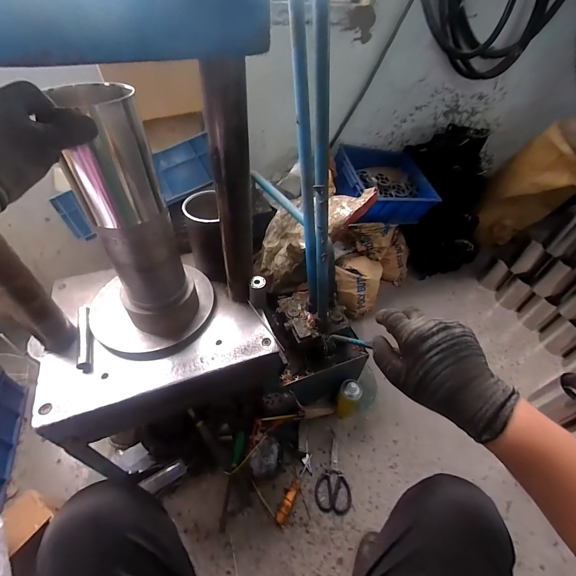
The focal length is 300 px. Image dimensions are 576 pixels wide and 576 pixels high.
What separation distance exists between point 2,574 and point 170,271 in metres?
0.628

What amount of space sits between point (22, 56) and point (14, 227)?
3.082ft

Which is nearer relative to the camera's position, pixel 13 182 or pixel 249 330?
pixel 13 182

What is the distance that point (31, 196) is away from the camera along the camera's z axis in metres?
0.966

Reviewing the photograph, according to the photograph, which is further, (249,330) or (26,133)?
(249,330)

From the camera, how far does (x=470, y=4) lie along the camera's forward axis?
1055 mm

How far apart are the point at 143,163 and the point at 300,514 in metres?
0.907

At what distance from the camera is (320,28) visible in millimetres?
432

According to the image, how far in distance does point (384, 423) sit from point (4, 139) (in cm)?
105.9

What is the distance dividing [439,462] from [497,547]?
0.500 meters

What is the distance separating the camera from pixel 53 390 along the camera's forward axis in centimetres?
56.8

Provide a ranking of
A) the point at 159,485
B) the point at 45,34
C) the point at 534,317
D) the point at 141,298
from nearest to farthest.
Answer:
the point at 45,34 < the point at 141,298 < the point at 159,485 < the point at 534,317

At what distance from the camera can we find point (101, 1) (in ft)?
0.958

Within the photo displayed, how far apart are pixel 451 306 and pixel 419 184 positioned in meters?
0.581

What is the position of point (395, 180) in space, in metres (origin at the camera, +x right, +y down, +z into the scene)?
(0.435, -0.437, 1.224)

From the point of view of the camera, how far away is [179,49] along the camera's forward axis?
36.7 cm

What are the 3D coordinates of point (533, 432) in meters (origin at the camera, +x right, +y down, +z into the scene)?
(0.244, 0.143, 0.299)

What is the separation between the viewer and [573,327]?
3.721 feet

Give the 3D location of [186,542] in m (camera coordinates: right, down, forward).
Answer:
(-0.253, 0.637, 0.754)

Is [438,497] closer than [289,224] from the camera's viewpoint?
Yes

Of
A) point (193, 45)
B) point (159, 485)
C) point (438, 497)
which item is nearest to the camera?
point (193, 45)

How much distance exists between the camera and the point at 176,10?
1.112 feet

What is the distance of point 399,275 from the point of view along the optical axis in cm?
144.3
